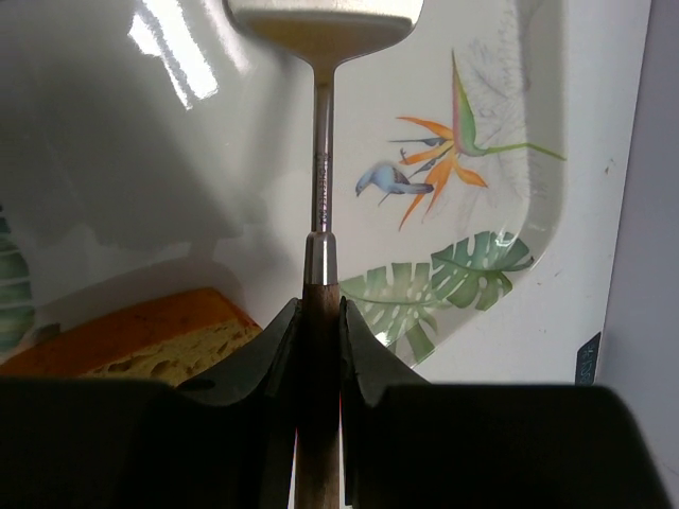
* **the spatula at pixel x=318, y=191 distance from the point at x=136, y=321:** 82 mm
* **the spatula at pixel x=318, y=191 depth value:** 123 mm
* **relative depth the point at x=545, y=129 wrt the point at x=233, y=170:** 62 mm
